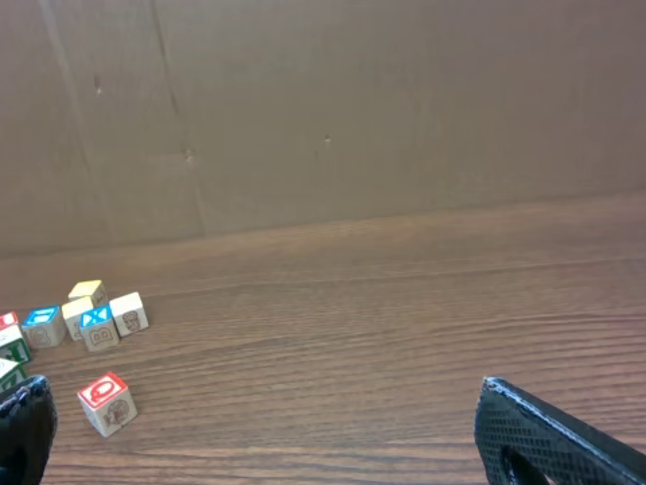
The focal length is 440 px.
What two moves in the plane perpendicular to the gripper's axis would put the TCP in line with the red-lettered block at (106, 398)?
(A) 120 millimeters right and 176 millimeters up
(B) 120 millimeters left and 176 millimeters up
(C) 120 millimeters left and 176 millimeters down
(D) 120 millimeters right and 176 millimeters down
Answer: (C)
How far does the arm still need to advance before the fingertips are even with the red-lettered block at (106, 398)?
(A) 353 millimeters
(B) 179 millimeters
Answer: (B)
